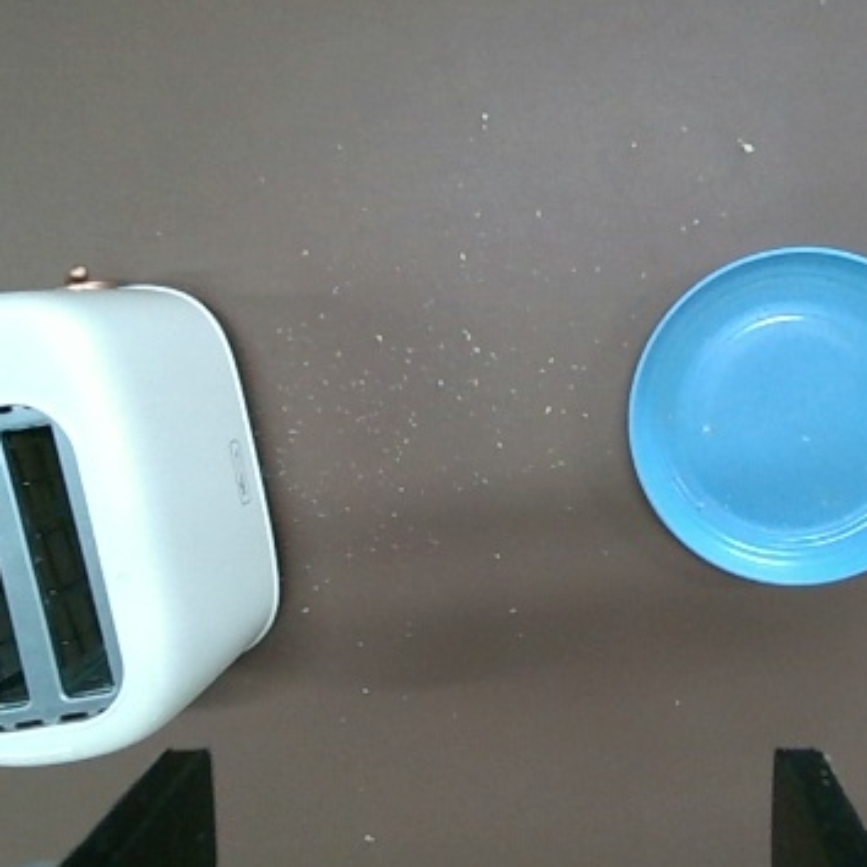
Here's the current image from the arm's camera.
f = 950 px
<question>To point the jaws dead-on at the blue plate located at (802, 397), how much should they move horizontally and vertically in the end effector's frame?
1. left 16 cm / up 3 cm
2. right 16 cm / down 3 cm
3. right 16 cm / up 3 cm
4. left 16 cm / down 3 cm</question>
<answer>3</answer>
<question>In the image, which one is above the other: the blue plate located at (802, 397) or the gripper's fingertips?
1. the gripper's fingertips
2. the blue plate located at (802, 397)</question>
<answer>2</answer>
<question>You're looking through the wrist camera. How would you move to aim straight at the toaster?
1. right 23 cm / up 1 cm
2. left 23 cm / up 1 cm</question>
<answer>2</answer>
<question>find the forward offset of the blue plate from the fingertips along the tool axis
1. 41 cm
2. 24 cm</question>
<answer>1</answer>
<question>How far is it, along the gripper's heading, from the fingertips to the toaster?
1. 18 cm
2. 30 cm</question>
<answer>2</answer>
